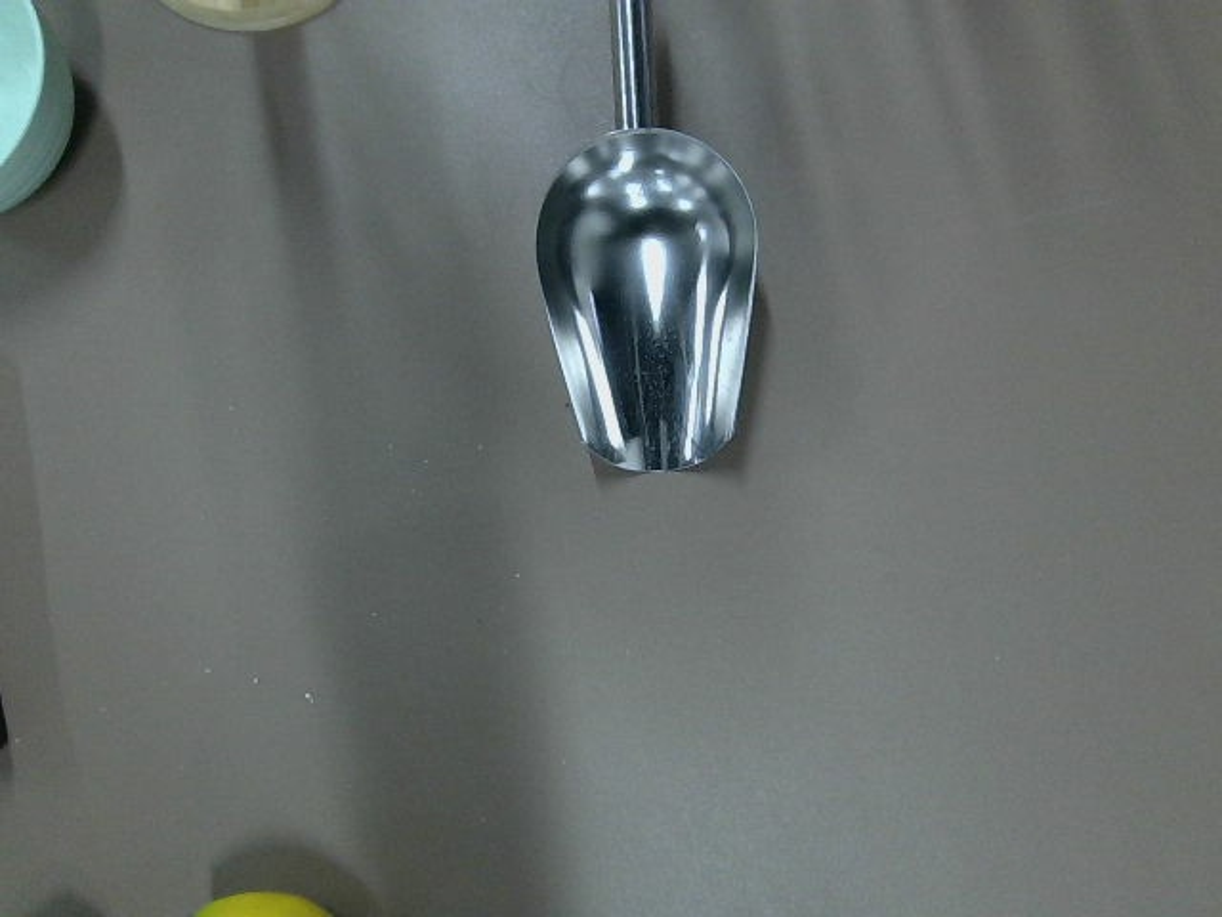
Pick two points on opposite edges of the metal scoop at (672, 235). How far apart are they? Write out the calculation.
Actual size ≈ 9.5 cm
Edge pixels: (537, 235), (757, 235)
Size in pixels = 757 − 537 = 220 px
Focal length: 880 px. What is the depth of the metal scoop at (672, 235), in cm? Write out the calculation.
Distance from the camera = focal length × actual size / size in pixels = 880 × 9.5 / 220 = 38.0 cm
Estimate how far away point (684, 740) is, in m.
0.400
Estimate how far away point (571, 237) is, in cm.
38.5
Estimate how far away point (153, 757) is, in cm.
41.8
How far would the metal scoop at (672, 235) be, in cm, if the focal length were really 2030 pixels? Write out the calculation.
Distance from the camera = focal length × actual size / size in pixels = 2030 × 9.5 / 220 = 87.7 cm
